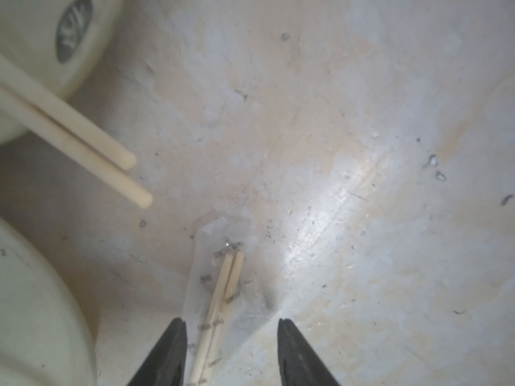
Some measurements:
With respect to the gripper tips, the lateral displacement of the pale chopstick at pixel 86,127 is 3.8 cm to the left.
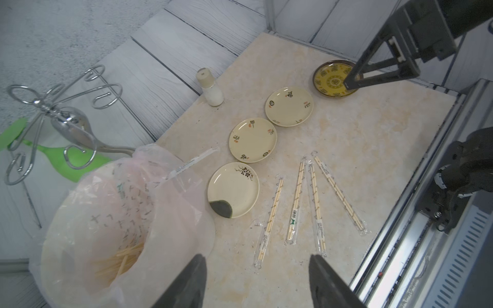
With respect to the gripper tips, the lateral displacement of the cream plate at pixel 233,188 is 5.2 cm to the left.
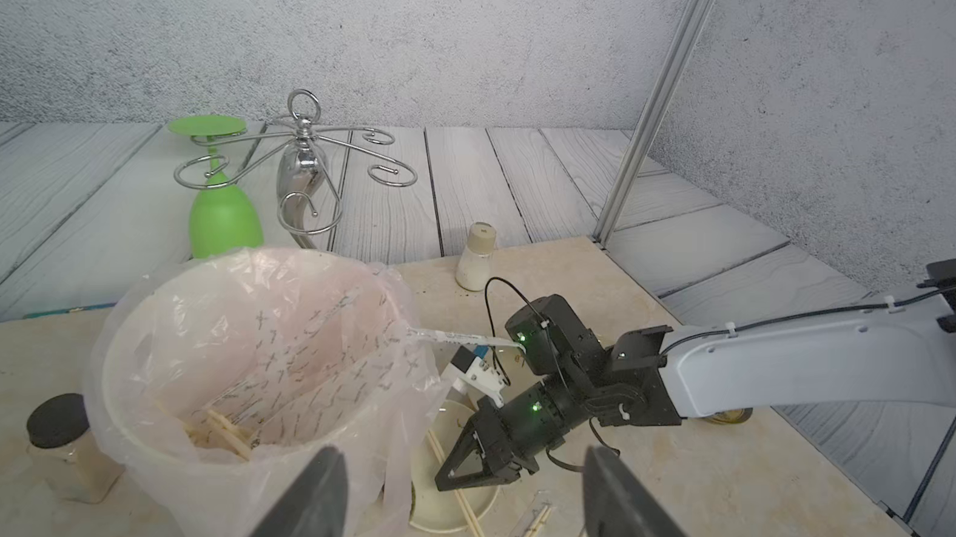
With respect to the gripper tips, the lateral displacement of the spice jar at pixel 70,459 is 33.3 cm to the left.
